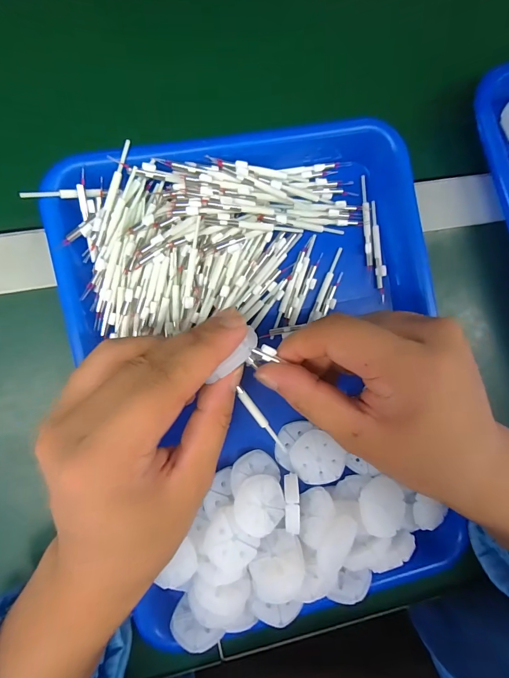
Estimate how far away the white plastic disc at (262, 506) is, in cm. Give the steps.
Edges: (259, 474), (259, 538)
Physical size: about 4.3 cm
Size in pixels = 538 - 474 = 64 px
Focal length: about 350 px
Depth = focal length * physical size / size in pixels = 350 * 4.3 / 64 = 23.5 cm
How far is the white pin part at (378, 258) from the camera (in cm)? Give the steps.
Edges: (375, 202), (381, 299)
Physical size: about 7.5 cm
Size in pixels = sqrt((381 - 375)^2 + (299 - 202)^2) = 97 px
Depth = focal length * physical size / size in pixels = 350 * 7.5 / 97 = 27.1 cm
